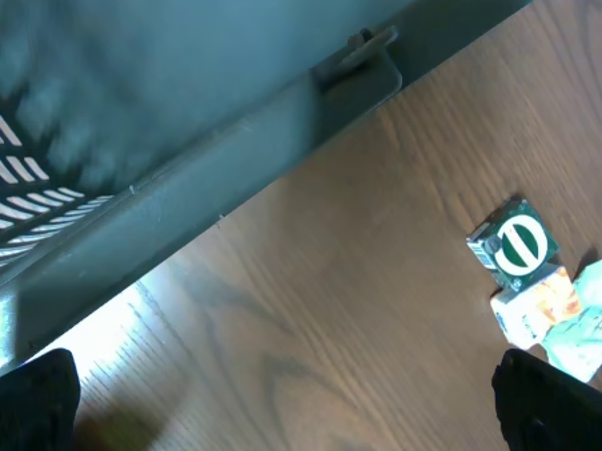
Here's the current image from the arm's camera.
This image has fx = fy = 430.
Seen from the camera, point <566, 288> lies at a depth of 41.2 cm.
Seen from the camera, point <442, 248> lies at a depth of 41.7 cm.
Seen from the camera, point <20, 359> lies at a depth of 8.7 cm.
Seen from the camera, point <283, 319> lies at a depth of 38.6 cm.
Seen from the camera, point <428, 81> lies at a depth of 40.3 cm.
